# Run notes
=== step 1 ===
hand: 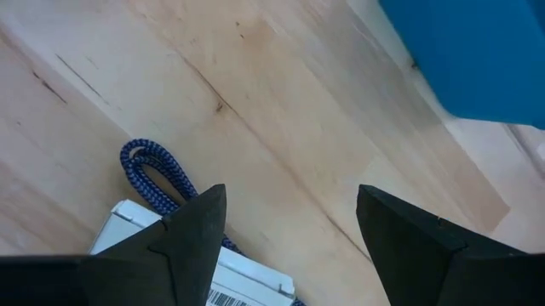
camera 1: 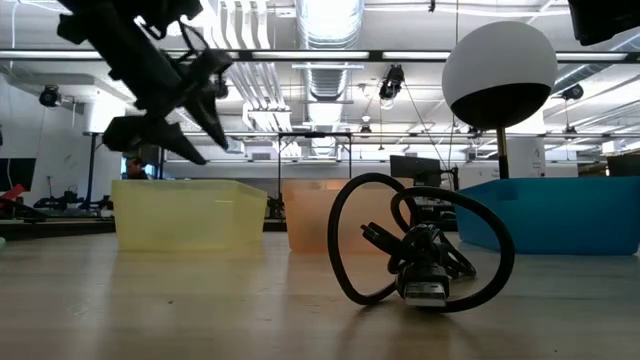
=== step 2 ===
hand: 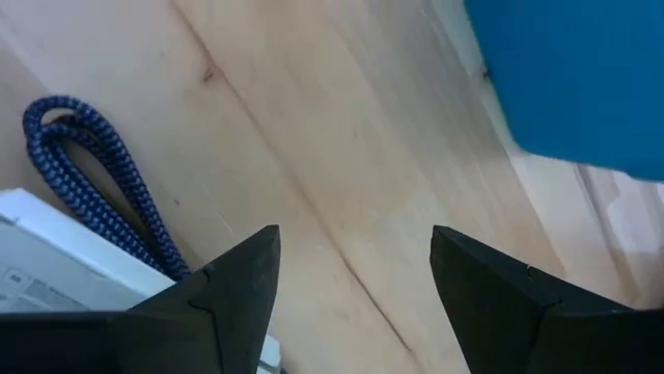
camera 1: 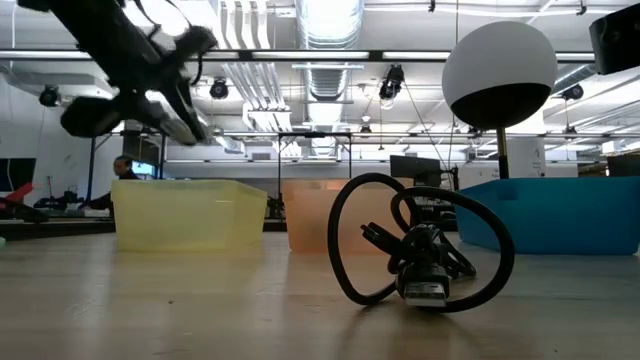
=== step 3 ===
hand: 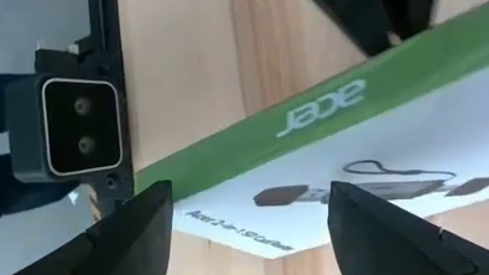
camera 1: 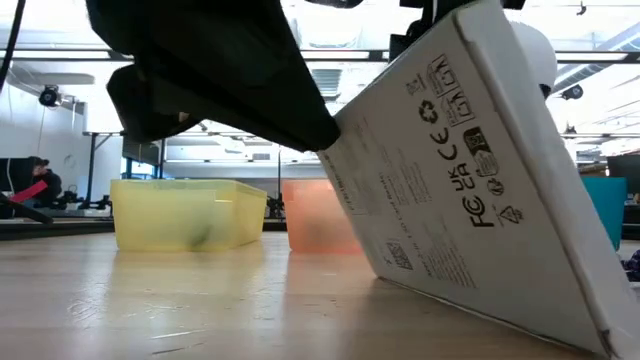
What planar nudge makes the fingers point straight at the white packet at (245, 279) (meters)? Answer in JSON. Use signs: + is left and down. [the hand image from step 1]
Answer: {"left_m": 0.021, "down_m": 0.036}
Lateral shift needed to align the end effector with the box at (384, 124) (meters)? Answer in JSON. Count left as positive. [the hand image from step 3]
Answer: {"left_m": -0.023}
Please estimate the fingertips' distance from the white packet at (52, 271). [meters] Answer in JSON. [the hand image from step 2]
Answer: {"value_m": 0.082}
